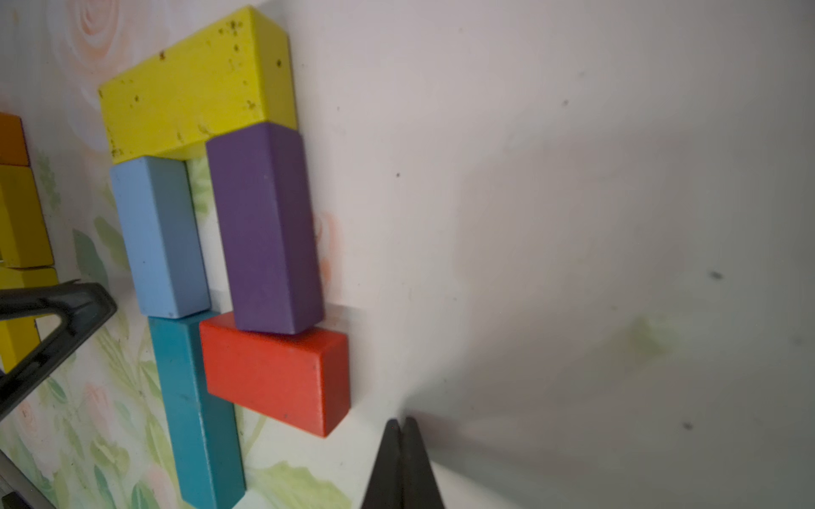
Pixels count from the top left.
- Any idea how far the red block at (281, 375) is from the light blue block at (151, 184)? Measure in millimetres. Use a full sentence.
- Measured point to point, the red block at (281, 375) and the light blue block at (151, 184) are 87 millimetres apart.
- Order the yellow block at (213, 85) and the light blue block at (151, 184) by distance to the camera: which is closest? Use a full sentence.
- Weighing the yellow block at (213, 85) against the light blue block at (151, 184) for camera distance, the nearer is the yellow block.
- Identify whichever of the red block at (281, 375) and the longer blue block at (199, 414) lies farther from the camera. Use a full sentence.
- Depth comparison of the red block at (281, 375) and the longer blue block at (199, 414): the farther is the longer blue block.
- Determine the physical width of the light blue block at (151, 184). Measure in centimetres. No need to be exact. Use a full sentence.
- Edge to edge, the light blue block at (151, 184) spans 3 centimetres.
